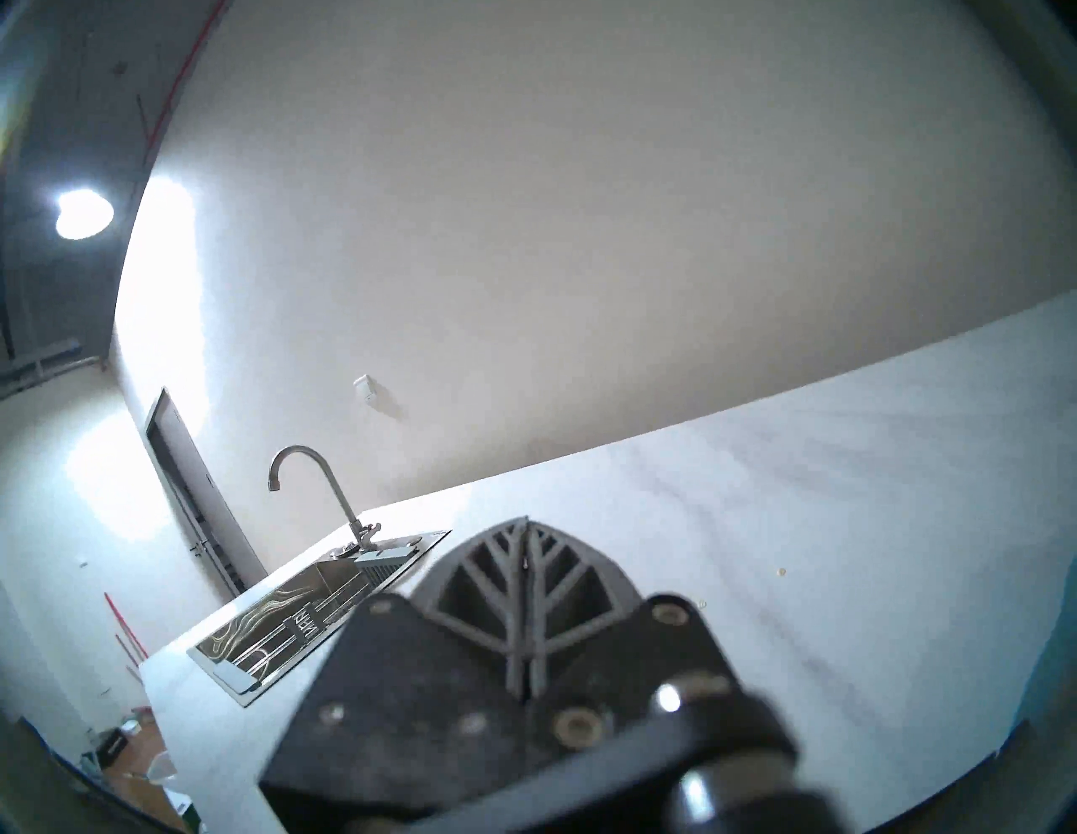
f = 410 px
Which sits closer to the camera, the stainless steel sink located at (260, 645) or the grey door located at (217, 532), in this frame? stainless steel sink
